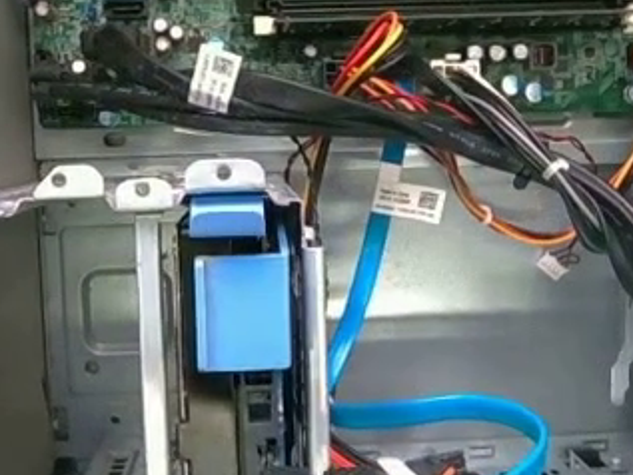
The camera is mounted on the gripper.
How much farther away does point (610, 24) sit than point (450, 136) (centimetres)? A rough figure will do. Number only.
5
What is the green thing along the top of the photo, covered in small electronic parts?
A circuit board
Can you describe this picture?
It shows the inside of a computer case with a green circuit board at the top, bundles of cables, blue flat cables and a metal bracket holding a blue part.
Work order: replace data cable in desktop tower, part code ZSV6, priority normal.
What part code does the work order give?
ZSV6
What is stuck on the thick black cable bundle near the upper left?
A white label with a printed code
How far away from the viewer does the spot at (238, 314) sit (centimetres)? A rough figure will do. Number only.
18
is point (216, 62) more distant from the lens than point (184, 228)
True or false?
True
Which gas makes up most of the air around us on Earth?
Nitrogen
